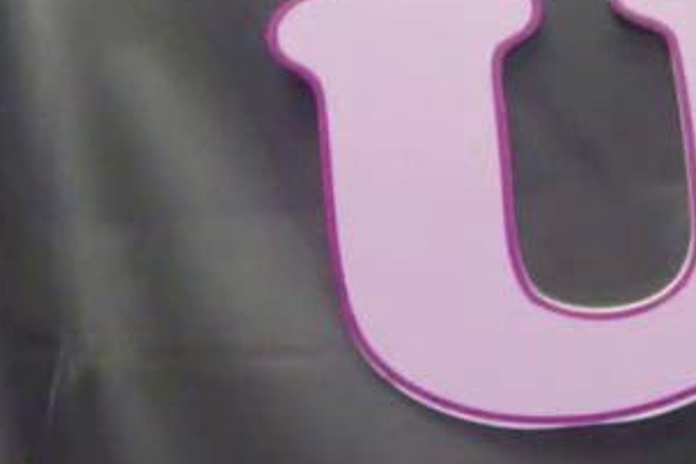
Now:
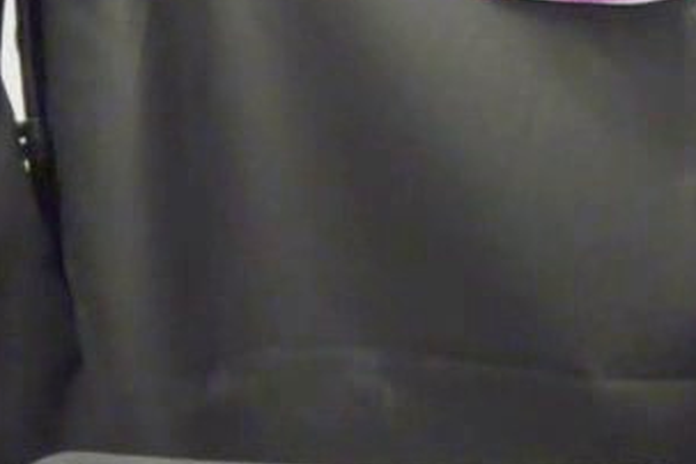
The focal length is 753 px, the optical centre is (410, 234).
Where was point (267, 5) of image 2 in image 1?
[186, 457]
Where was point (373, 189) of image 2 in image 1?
out of view
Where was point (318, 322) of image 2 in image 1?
out of view
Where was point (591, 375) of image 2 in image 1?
out of view
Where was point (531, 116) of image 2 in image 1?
out of view
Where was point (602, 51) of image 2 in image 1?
out of view
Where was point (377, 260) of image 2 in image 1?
out of view
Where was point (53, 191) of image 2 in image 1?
out of view
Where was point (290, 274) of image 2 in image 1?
out of view
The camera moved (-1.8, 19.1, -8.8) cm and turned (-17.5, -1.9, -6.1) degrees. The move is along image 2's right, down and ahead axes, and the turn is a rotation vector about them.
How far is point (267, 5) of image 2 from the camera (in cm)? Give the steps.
In image 1: (186, 457)
Lens distortion: too large to triangulate
Estimated depth ~ 50.5 cm
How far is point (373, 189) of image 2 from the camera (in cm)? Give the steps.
In image 1: out of view, so can't triangulate
Estimated depth ~ 54.3 cm
